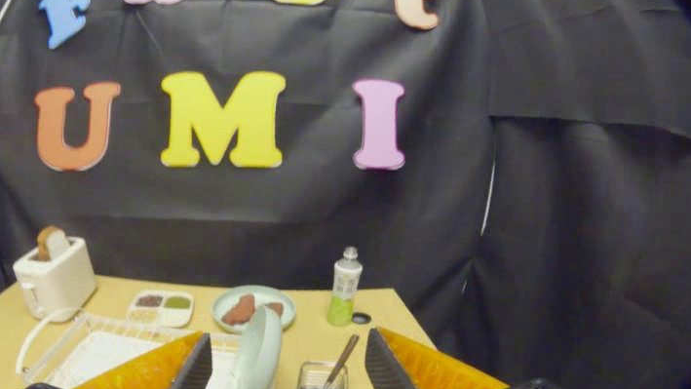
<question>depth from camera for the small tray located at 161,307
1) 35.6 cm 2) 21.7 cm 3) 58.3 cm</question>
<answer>3)</answer>
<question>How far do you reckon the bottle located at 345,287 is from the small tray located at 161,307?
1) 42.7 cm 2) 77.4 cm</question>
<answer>1)</answer>
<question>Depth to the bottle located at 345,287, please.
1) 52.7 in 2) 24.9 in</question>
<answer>2)</answer>
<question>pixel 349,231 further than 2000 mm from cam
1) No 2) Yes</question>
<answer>1)</answer>
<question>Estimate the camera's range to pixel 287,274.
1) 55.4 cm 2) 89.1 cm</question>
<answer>2)</answer>
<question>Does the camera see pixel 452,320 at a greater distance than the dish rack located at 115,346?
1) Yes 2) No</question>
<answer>1)</answer>
